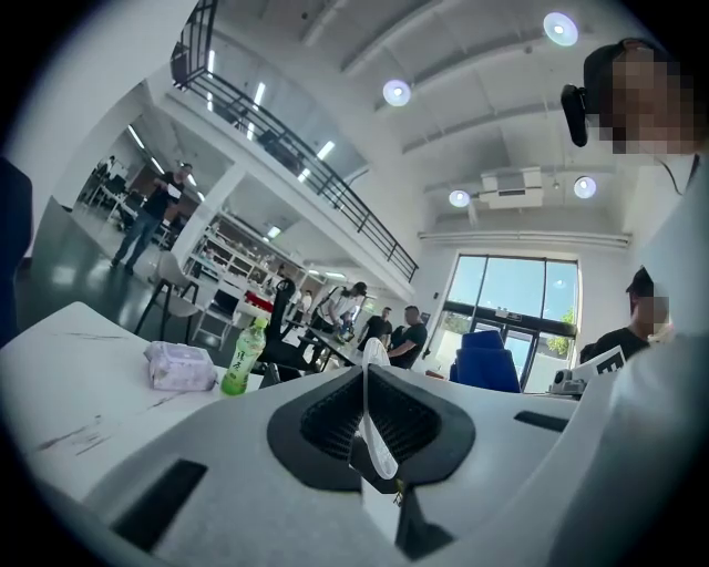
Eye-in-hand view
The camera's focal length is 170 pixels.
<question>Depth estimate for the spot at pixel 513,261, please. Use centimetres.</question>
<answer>Around 369 centimeters.</answer>
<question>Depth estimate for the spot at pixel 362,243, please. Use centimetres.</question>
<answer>Around 368 centimeters.</answer>
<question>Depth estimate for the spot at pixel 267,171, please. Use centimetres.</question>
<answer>Around 228 centimeters.</answer>
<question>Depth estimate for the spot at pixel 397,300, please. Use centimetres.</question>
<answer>Around 537 centimeters.</answer>
